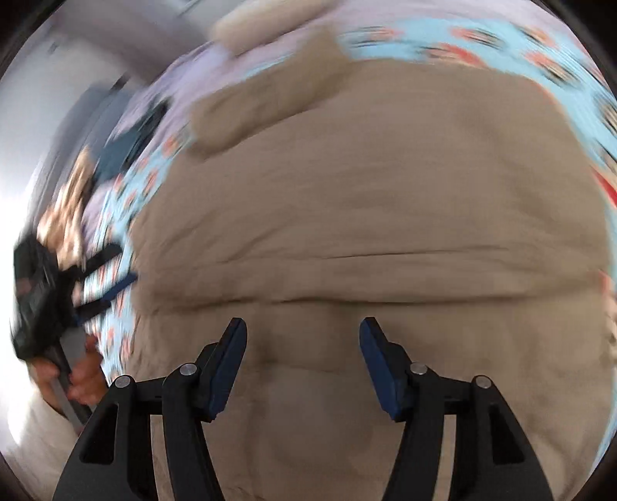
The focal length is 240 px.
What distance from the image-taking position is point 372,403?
108 millimetres

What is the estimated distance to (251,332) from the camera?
0.541 feet

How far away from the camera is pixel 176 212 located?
223 millimetres

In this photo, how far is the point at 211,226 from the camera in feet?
0.602

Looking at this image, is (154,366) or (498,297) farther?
(154,366)

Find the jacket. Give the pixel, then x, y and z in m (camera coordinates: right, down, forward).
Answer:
[366, 185], at (0.040, -0.048, 0.137)

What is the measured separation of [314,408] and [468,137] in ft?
0.660

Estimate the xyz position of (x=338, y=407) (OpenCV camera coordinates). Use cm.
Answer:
(2.1, 8.3, 11.6)

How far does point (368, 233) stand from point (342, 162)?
0.053m

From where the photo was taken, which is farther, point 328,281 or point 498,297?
point 328,281

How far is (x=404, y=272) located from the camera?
0.385ft

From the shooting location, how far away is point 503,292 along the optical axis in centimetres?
8.5

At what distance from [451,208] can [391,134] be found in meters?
0.067

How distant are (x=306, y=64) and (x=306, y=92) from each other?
31 millimetres

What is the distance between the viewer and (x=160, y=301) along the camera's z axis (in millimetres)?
233

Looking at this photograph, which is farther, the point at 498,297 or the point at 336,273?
the point at 336,273

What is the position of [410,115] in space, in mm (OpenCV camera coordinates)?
(79, -107, 135)

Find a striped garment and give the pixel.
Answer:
(65,200)

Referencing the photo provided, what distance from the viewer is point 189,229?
202 mm
